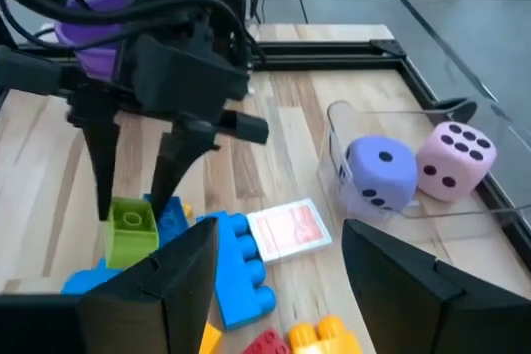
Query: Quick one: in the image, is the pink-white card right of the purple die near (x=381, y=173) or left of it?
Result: left
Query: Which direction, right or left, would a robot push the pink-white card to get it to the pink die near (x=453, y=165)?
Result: right
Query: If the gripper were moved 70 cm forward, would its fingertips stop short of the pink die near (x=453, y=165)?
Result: no
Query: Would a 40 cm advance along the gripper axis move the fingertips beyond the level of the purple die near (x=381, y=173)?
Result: yes
